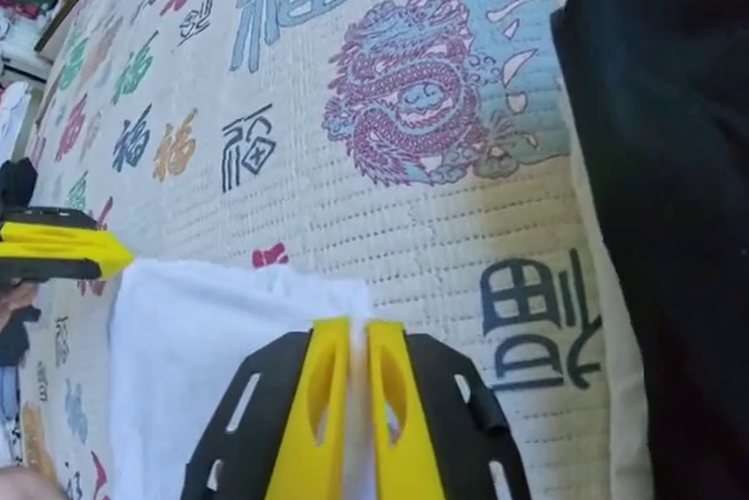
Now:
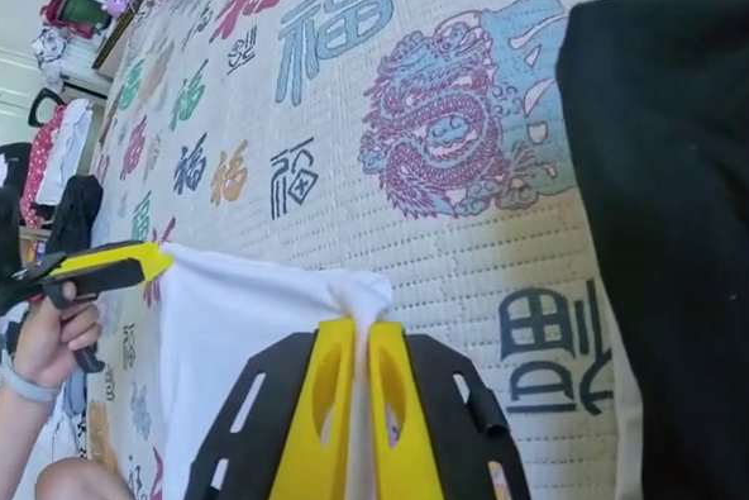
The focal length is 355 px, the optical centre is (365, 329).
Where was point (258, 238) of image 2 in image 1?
[206, 214]
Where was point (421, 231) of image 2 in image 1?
[393, 199]
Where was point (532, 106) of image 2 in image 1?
[510, 77]
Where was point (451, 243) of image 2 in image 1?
[426, 212]
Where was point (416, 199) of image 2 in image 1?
[387, 166]
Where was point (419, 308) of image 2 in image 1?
[391, 281]
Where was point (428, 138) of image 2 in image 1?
[400, 105]
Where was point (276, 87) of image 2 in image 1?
[231, 55]
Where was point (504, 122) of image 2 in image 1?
[482, 90]
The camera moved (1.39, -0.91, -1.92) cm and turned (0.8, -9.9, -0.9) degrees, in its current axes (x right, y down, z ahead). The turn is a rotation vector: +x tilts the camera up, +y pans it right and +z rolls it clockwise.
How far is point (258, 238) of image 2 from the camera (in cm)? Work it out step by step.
Same point in image 1: (206, 214)
Lens distortion: too large to triangulate
Estimated depth ≈ 26.6 cm
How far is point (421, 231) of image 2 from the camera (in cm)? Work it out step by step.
Same point in image 1: (393, 199)
Lens distortion: small
Corrected for the turn = (393, 199) rotated by (-0.8, 9.9, 0.9) degrees = (458, 202)
Shift in x = 458 − 421 = 37 px
Pixels from centre = 458 − 365 = 93 px
Depth = (focal length × move right − pixels from centre × move ahead) ÷ shift = (355 × 1.39 − 93 × (-1.92)) ÷ 37 = (493.45 − (-178.56)) ÷ 37 = 672.01 ÷ 37 = 18.2 cm
